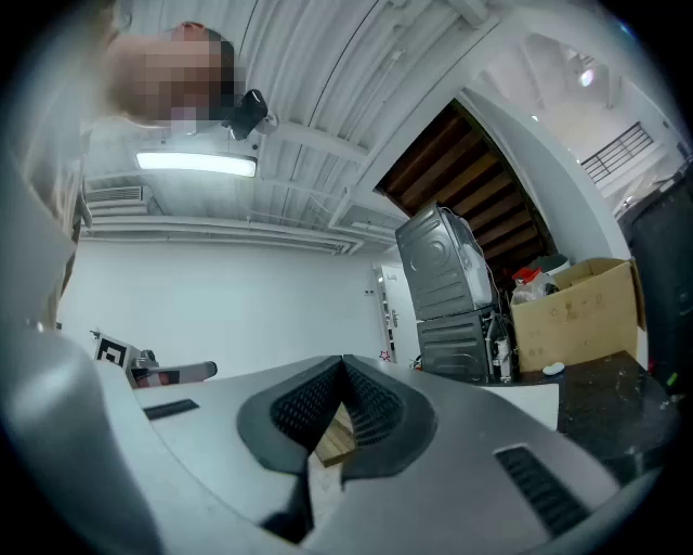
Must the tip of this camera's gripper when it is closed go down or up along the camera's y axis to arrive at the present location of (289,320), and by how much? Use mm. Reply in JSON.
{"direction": "down", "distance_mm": 581}

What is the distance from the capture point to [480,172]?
118.9cm

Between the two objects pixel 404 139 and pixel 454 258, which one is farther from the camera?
pixel 404 139

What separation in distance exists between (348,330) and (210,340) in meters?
2.028

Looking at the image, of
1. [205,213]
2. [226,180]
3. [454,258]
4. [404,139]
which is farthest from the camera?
[205,213]

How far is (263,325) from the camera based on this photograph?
2.102m

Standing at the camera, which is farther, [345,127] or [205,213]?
[205,213]

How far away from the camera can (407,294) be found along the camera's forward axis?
323.9 cm

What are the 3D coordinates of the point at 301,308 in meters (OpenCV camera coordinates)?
(-0.636, 0.477, 2.395)

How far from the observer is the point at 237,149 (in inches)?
48.58

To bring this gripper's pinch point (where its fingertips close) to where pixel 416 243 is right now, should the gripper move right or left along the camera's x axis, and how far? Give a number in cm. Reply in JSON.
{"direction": "right", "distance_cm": 59.9}

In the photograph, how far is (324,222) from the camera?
2.487 m

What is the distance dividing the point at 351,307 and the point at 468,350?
78.82 inches

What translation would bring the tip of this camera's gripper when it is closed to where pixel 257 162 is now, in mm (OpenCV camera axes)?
(-752, -1062, 1052)

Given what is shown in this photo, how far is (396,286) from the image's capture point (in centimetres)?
315.8

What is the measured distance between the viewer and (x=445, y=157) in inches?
51.34

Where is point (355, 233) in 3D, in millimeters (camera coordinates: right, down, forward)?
(201, -722, 2657)

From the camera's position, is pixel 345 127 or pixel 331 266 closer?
pixel 345 127

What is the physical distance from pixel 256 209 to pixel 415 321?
135.33 inches

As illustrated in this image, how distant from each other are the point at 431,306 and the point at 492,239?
57.16 inches

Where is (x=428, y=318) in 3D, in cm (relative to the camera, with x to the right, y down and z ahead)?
(64.2, 31.3, 113.5)

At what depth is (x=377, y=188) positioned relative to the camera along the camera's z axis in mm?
1848

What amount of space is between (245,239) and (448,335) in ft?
8.923

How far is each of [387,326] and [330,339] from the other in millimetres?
1092

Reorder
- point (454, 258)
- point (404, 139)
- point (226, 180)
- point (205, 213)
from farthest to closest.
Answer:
point (205, 213) → point (226, 180) → point (404, 139) → point (454, 258)

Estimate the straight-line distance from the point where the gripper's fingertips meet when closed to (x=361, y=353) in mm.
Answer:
2712

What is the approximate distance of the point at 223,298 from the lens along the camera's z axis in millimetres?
1986
